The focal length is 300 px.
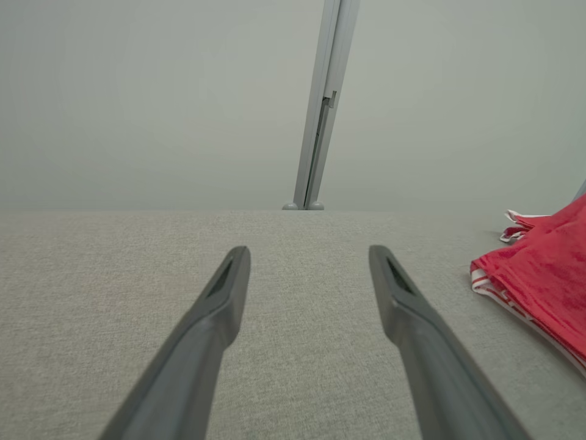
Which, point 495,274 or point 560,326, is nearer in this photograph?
point 560,326

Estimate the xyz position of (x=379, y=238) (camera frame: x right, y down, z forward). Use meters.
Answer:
(0.111, 0.024, 0.375)

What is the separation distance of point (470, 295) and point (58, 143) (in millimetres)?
705

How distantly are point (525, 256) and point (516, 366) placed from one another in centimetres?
11.9

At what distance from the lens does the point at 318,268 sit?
298 millimetres

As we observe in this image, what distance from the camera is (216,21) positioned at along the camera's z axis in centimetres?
53.9

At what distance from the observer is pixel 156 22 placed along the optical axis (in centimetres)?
52.1

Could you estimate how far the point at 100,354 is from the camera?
0.192m

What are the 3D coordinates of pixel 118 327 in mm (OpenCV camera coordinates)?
(-120, 75, 211)

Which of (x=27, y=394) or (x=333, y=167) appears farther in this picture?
(x=333, y=167)

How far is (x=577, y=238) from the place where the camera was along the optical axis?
0.251 m

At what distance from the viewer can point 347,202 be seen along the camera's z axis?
0.800 metres

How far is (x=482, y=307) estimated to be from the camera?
0.892ft

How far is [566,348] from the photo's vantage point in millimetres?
223

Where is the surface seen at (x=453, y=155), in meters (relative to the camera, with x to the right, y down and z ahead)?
(0.440, -0.178, 0.799)

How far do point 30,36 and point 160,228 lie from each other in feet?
1.405

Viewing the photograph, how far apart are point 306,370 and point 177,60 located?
22.32 inches

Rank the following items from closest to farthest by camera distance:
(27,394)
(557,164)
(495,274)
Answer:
1. (27,394)
2. (495,274)
3. (557,164)

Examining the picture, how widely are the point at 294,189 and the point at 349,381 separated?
576 mm

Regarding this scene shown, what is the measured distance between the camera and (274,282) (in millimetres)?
271

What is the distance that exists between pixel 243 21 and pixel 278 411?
604 millimetres

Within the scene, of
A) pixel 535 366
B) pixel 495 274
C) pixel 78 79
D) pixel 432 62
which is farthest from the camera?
pixel 432 62

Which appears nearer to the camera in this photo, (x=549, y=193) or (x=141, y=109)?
(x=141, y=109)
